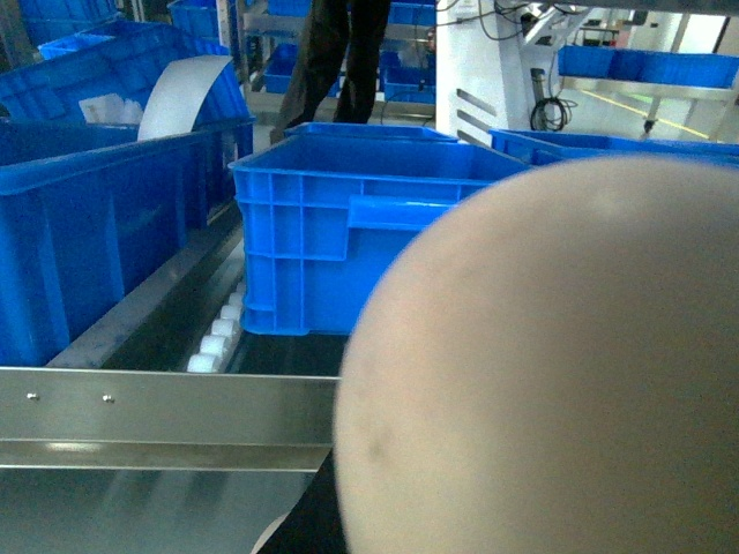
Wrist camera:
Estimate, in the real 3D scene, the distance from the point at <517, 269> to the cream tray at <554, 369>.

1.5 centimetres

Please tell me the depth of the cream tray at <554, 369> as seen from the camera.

5.9 centimetres

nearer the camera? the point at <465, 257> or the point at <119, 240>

the point at <465, 257>

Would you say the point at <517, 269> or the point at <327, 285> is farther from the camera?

the point at <327, 285>

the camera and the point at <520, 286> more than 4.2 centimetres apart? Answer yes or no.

yes

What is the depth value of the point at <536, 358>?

6.0 centimetres

